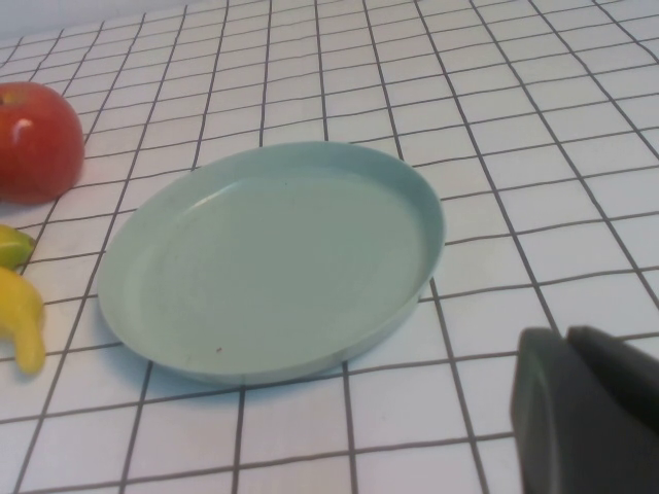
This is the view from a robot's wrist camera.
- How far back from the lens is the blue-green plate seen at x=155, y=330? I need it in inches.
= 13.5
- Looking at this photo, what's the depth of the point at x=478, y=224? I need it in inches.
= 14.8
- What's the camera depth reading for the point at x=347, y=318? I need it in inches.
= 12.9
